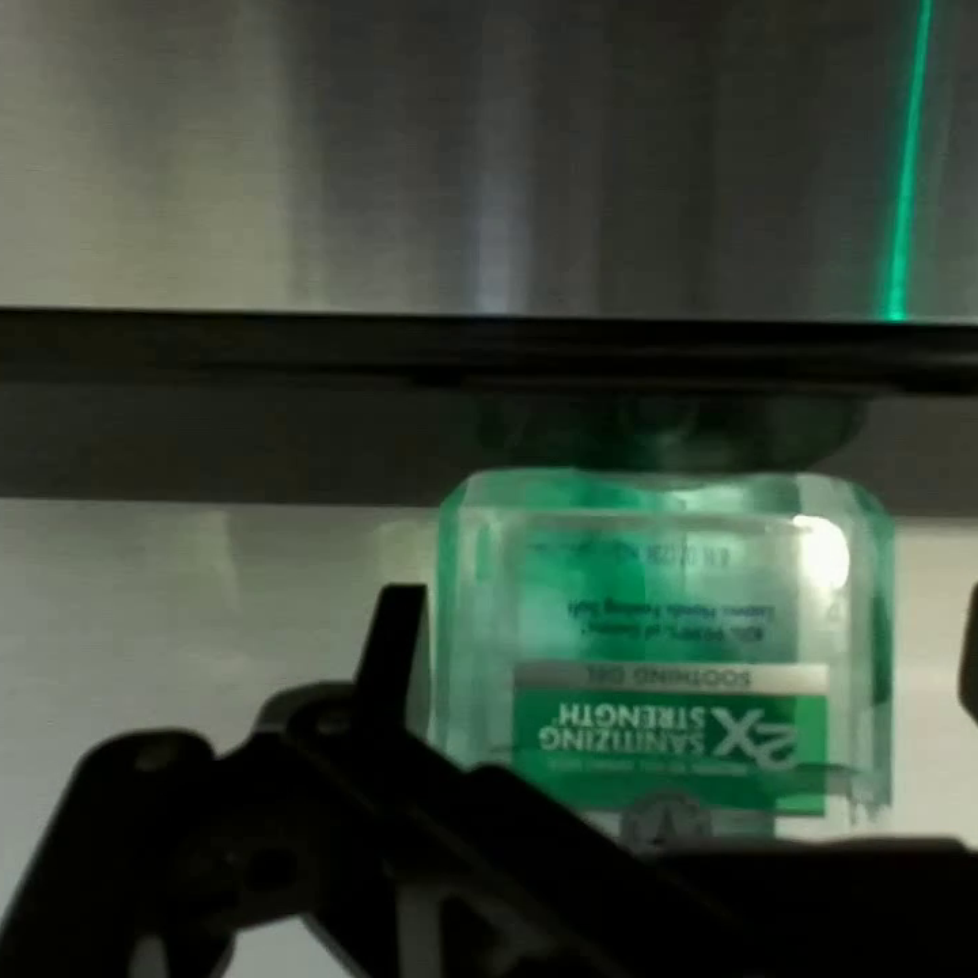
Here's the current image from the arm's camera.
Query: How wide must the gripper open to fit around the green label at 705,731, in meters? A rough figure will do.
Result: Probably around 0.02 meters.
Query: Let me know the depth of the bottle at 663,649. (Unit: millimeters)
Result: Somewhere near 147 millimeters.
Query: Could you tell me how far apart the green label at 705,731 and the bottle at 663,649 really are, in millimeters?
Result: That's roughly 13 millimeters.
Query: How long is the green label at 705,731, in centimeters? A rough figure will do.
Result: close to 5 centimeters
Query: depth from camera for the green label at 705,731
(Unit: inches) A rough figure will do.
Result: Approximately 6 inches.
